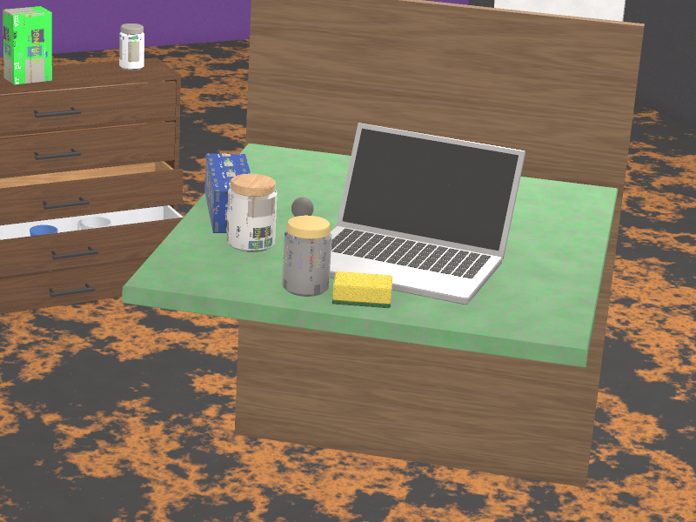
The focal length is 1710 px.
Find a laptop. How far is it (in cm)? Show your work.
Location: (425, 211)
Opposite edges: (342, 197), (509, 230)
Size in the image = sqrt((509 - 342)^2 + (230 - 197)^2) = 170 px
Real size ≈ 30.1 cm
Distance = focal length * real size / size in the image = 1710 * 30.1 / 170 = 302.8 cm
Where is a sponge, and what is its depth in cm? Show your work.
Location: (362, 290)
Opposite edges: (333, 287), (391, 291)
Size in the image = sqrt((391 - 333)^2 + (291 - 287)^2) = 58 px
Real size ≈ 8.9 cm
Distance = focal length * real size / size in the image = 1710 * 8.9 / 58 = 262.4 cm
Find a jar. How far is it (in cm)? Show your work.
Location: (251, 212)
Opposite edges: (250, 252), (253, 174)
Size in the image = sqrt((253 - 250)^2 + (252 - 174)^2) = 78 px
Real size ≈ 13.0 cm
Distance = focal length * real size / size in the image = 1710 * 13.0 / 78 = 285.0 cm
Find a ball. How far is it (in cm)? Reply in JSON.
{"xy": [302, 207], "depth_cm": 299.0}
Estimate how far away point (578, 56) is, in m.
3.220
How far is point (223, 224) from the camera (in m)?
2.925
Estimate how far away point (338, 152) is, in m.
3.387
